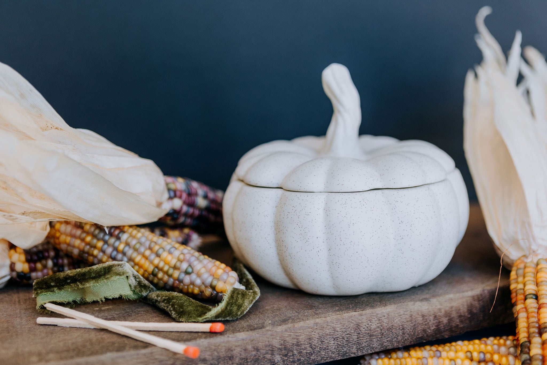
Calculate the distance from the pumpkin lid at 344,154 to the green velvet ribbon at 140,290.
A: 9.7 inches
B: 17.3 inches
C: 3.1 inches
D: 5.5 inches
D
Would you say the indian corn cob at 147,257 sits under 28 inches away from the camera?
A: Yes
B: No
A
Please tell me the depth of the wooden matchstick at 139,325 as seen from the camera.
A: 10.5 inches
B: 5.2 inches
A
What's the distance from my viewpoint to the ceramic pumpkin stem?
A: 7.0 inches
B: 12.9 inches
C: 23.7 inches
B
